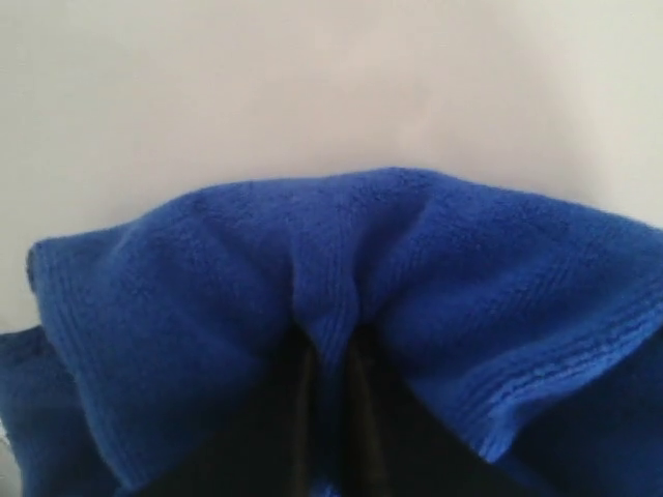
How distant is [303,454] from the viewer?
0.070 meters

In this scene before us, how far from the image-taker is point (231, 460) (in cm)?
6.6

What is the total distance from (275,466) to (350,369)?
3.3cm

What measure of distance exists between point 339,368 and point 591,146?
0.267ft

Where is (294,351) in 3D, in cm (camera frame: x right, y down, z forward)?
(-0.7, 2.5, 10.2)

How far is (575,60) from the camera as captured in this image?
0.392 feet

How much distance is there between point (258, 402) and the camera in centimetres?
8.3

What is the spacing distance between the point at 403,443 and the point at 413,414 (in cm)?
1.0

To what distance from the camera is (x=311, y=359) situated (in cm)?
9.8

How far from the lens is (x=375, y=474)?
0.063 metres

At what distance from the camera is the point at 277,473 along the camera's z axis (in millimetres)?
63

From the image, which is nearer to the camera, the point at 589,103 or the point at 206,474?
the point at 206,474

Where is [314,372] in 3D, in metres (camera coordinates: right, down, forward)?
(-0.003, 0.027, 0.095)

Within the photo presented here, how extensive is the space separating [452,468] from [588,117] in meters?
0.093

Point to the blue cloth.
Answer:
[363, 259]

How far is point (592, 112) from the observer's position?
122 mm
